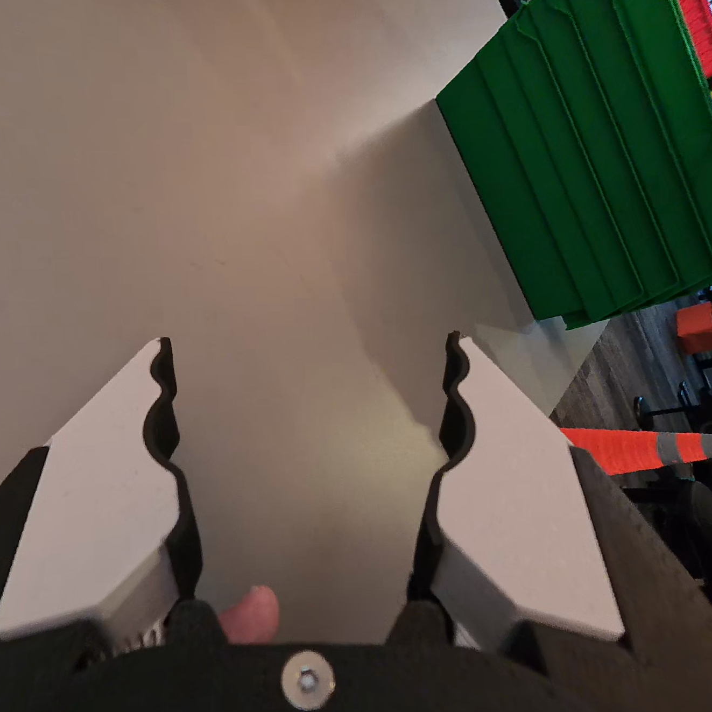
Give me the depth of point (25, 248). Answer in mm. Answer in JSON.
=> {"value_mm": 171}
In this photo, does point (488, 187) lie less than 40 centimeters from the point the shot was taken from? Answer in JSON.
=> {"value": false}
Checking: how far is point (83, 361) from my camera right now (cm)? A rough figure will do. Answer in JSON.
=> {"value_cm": 17}
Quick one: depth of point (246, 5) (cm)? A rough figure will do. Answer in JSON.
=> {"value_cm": 31}
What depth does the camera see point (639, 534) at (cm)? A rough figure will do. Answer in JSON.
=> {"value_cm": 7}
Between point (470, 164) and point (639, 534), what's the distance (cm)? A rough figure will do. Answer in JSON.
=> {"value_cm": 48}
